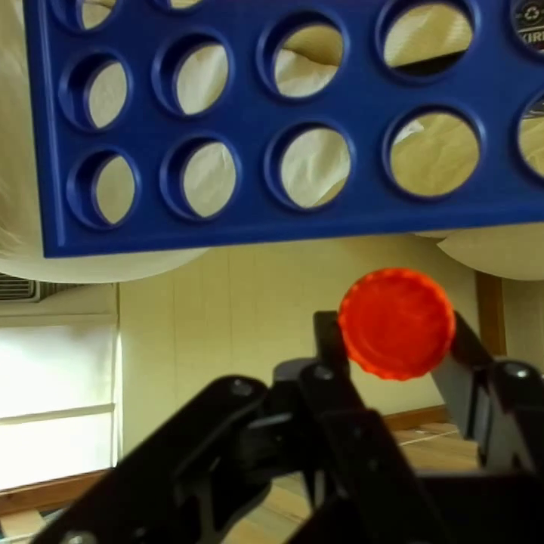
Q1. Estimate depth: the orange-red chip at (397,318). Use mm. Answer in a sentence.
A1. The depth of the orange-red chip at (397,318) is 150 mm.

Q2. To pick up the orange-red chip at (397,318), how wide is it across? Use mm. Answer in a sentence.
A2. A grasp on the orange-red chip at (397,318) requires a jaw opening of about 31 mm.

